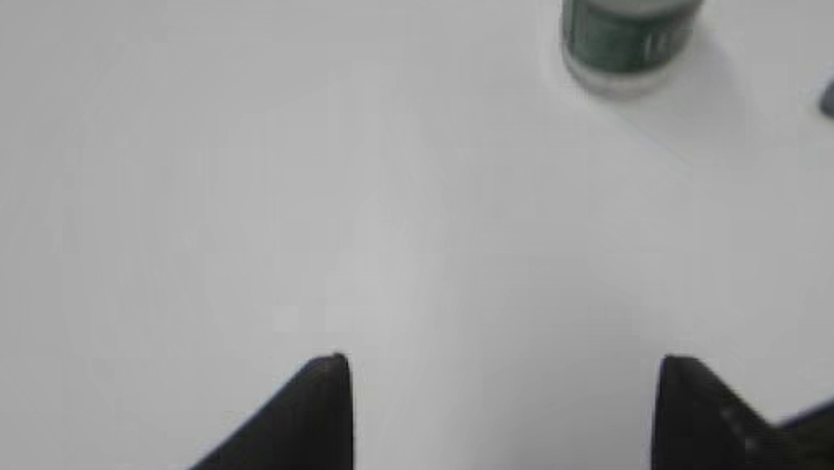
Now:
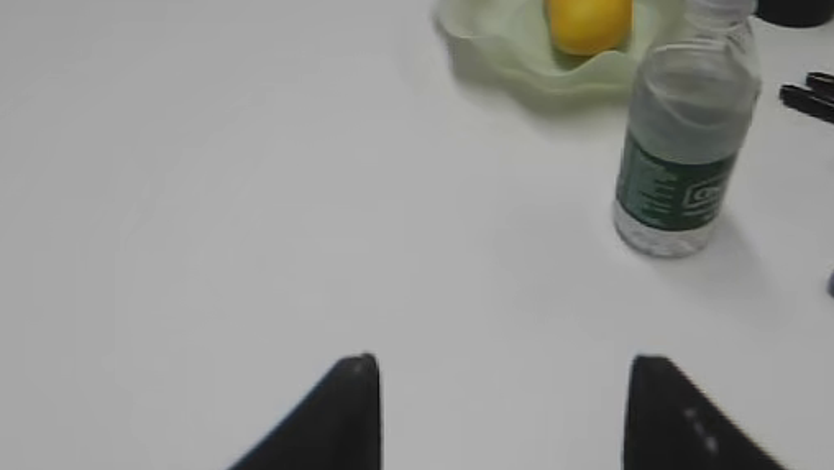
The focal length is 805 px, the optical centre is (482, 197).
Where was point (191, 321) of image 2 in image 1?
[92, 270]
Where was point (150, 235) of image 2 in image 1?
[16, 165]
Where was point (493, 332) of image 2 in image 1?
[438, 230]
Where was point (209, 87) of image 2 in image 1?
out of view
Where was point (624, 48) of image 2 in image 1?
out of view
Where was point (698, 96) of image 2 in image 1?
out of view
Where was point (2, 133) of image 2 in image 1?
out of view
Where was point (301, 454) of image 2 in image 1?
on the gripper
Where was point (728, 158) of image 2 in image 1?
out of view
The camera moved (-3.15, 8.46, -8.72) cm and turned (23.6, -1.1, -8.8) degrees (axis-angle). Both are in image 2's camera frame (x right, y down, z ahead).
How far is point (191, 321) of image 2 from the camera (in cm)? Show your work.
Match in image 1: (92, 270)
Lens distortion: small
Without the rotation = (92, 270) rotated by (-23.6, 1.1, 8.8) degrees = (32, 564)
Parallax in y = 564 - 321 = 243 px
Pixels from centre = 564 - 197 = 367 px
Depth = (focal length * move down - pixels from centre * move ahead) / parallax = (805 * 8.46 - 367 * (-8.72)) / 243 = (6810.3 - (-3200.24)) / 243 = 10010.54 / 243 = 41.2 cm
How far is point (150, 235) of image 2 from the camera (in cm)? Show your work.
Match in image 1: (16, 165)
Lens distortion: small
Without the rotation = (16, 165) rotated by (-23.6, 1.1, 8.8) degrees = (-3, 432)
Parallax in y = 432 - 235 = 197 px
Pixels from centre = 432 - 197 = 235 px
Depth = (focal length * move down - pixels from centre * move ahead) / parallax = (805 * 8.46 - 235 * (-8.72)) / 197 = (6810.3 - (-2049.2)) / 197 = 8859.5 / 197 = 45.0 cm
